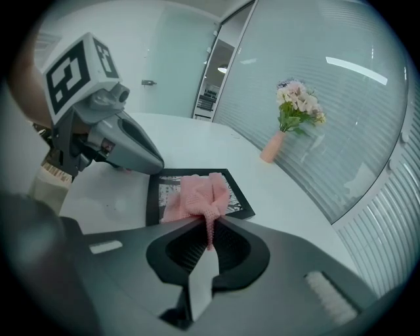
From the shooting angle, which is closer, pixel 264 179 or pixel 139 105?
pixel 264 179

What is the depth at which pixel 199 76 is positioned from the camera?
1.293m

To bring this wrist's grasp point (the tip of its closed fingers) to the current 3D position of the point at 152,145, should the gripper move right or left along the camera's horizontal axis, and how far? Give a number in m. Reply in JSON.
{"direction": "left", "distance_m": 0.084}

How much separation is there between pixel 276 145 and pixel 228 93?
0.661 metres

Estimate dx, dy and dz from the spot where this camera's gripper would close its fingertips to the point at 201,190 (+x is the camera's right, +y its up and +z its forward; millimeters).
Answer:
(-5, 22, 19)

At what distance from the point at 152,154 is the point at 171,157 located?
0.272 feet

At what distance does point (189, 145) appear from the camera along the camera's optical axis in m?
0.276

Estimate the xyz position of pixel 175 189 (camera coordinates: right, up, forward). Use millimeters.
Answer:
(-55, -36, 144)

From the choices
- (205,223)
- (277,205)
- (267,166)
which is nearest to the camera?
(205,223)

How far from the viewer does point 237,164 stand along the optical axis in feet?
0.895

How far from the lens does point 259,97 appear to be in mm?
461

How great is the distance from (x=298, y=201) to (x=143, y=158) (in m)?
0.370

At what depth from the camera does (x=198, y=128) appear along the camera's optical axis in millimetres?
433

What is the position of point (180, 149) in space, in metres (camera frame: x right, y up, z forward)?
(-0.078, 0.041, 0.246)

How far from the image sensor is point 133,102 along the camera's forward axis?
3.816ft

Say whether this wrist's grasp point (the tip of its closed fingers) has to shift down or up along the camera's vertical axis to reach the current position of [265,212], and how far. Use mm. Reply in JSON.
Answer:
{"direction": "down", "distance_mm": 36}

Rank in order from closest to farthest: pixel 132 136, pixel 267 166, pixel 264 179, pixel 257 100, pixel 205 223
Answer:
pixel 205 223, pixel 132 136, pixel 264 179, pixel 267 166, pixel 257 100

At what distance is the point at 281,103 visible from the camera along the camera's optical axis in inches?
8.22

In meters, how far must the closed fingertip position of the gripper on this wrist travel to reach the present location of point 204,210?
0.009

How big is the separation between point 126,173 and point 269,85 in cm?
67.8

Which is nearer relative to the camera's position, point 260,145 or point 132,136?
point 132,136

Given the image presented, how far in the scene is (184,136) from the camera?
32.1 centimetres

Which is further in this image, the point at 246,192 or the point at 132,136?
the point at 246,192

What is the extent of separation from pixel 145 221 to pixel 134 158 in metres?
0.075

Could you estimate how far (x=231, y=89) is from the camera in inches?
26.34

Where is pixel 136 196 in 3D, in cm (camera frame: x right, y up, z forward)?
(-10.7, -4.4, 11.9)

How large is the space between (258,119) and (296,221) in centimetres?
50.5
